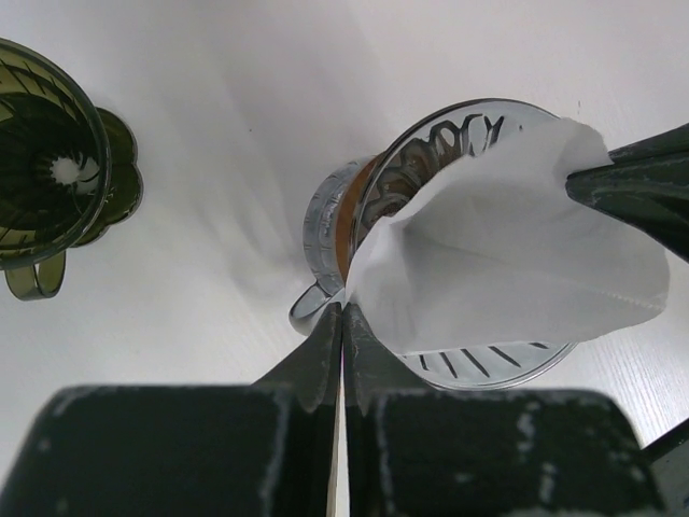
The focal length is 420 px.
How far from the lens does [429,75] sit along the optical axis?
0.999ft

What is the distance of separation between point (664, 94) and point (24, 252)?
46.3cm

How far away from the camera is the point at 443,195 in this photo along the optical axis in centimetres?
15.5

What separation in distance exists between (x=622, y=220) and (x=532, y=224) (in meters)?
0.030

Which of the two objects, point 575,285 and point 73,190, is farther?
point 73,190

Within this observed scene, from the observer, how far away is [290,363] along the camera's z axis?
0.304 ft

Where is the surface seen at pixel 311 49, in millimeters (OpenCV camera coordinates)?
(-25, -146, 287)

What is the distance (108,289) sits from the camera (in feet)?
0.923

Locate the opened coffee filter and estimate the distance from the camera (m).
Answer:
[506,248], 0.165 m

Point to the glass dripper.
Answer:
[425, 162]

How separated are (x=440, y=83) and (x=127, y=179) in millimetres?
226

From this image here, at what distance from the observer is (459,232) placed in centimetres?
16.3

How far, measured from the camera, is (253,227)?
0.965ft

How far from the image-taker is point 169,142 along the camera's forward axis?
0.277 m

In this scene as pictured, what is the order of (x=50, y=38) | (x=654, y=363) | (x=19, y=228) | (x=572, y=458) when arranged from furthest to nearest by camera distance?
(x=654, y=363) > (x=50, y=38) > (x=19, y=228) > (x=572, y=458)

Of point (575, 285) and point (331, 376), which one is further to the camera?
point (575, 285)

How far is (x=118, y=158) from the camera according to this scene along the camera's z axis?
26.2 cm

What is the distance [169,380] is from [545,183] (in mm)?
270

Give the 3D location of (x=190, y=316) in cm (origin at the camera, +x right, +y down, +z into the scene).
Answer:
(-11.1, 3.8, 29.4)
